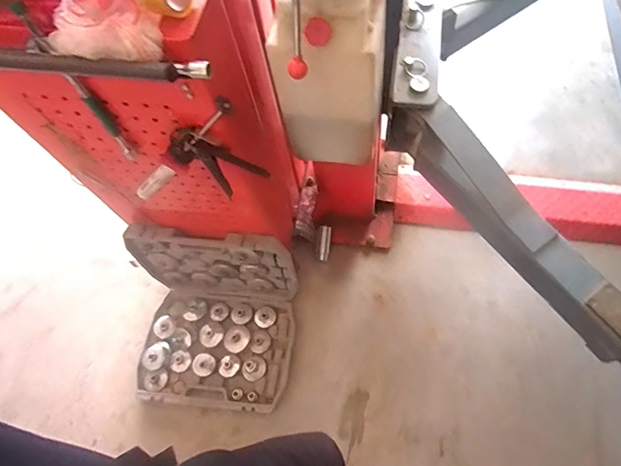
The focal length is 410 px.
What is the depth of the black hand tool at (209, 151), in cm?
82.3
